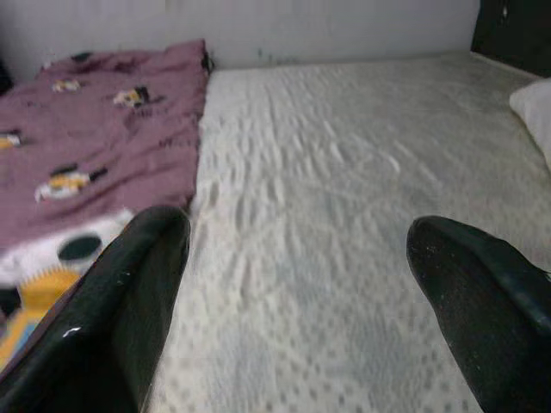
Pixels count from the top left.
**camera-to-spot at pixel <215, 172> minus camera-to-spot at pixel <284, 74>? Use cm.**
about -60.1 centimetres

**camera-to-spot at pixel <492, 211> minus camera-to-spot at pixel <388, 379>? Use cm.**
about 21.4 centimetres

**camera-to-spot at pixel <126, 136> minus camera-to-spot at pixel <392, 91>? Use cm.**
about -24.0 centimetres

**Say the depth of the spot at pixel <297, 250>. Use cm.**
about 50.2 centimetres

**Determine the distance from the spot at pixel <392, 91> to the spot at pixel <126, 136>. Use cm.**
about 77.8 centimetres

